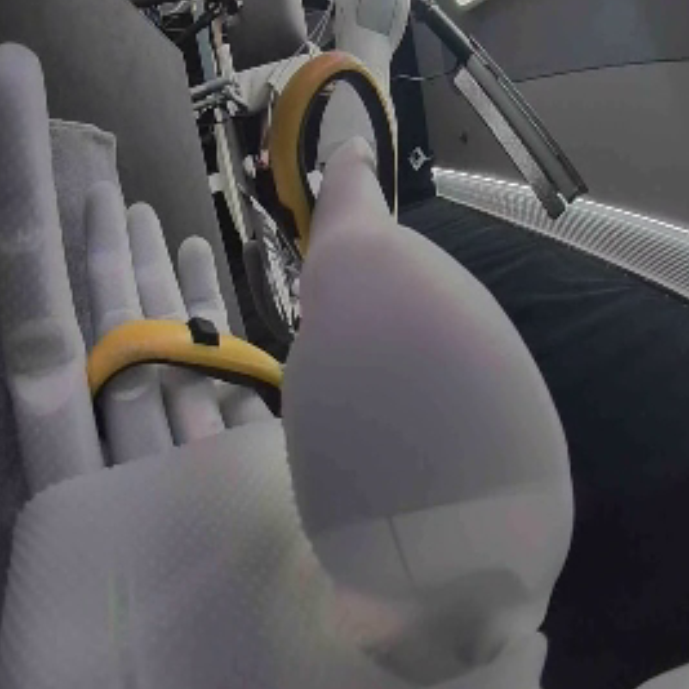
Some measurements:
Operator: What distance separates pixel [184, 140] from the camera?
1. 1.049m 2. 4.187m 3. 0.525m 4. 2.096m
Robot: 3
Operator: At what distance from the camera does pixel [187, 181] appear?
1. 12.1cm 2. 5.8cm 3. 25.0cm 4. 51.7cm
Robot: 4
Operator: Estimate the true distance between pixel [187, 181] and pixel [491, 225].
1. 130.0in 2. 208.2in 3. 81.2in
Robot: 3
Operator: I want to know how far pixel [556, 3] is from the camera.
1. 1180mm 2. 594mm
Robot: 1
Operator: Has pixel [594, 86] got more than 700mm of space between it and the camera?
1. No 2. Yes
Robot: 2
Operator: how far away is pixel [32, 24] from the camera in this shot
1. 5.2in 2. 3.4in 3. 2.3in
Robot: 1
